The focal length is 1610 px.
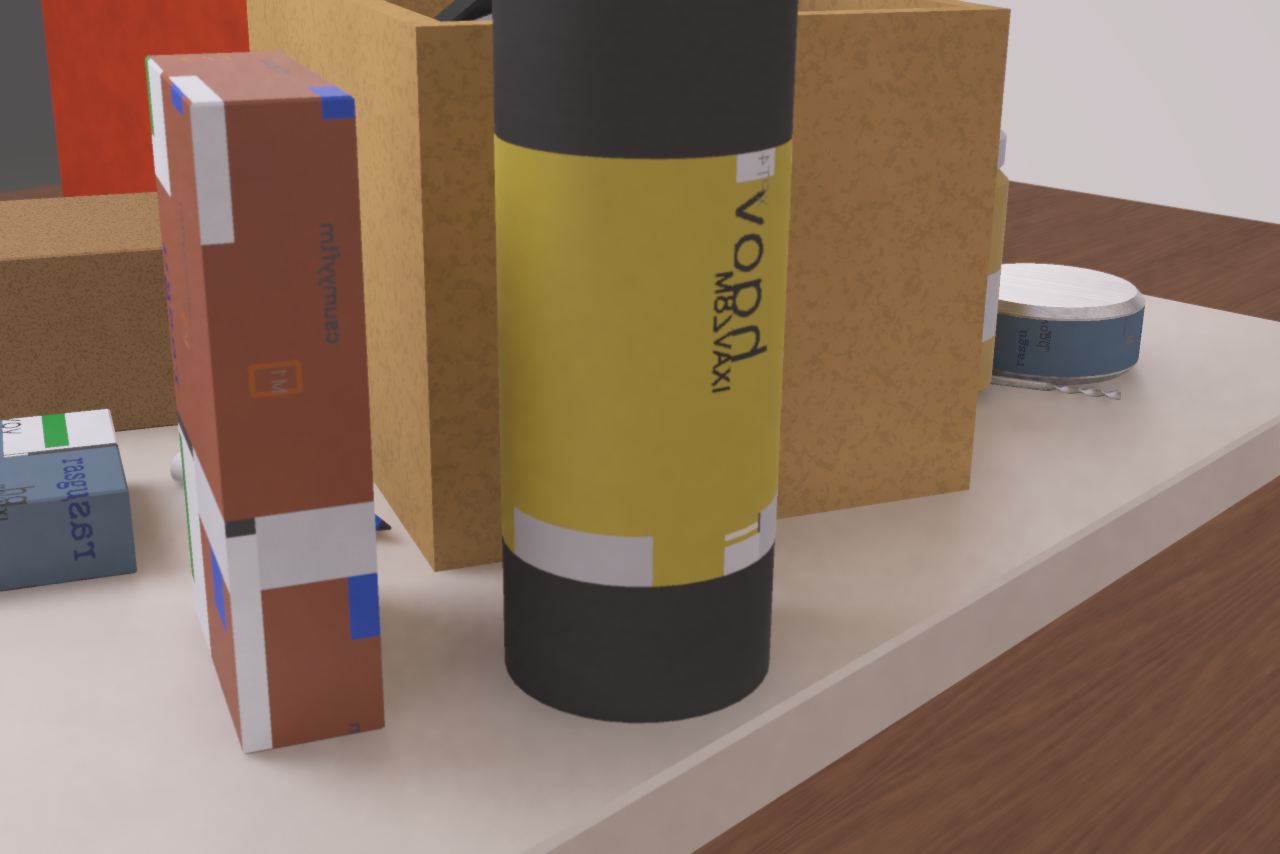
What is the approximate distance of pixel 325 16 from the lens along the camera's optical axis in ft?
1.87

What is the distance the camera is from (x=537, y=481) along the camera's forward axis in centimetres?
41.6

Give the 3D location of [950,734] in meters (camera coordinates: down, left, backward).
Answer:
(0.398, -0.402, -2.087)

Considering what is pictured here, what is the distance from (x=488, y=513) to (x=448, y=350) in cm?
5.7

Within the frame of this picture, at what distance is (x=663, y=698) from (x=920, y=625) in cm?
9.9

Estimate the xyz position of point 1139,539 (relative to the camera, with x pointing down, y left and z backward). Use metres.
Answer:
(0.041, -0.182, -0.588)

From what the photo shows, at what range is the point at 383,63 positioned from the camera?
0.50 meters

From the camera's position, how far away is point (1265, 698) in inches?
86.05

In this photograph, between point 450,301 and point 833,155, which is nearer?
point 450,301

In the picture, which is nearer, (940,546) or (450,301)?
(450,301)

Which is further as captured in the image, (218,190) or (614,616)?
(614,616)

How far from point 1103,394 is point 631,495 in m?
0.34

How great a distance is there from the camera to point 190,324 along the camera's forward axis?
0.41 meters

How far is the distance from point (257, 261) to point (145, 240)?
0.28m

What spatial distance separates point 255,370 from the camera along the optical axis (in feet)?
1.24

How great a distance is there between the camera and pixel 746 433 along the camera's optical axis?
412 mm

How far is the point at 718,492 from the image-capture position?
1.350ft
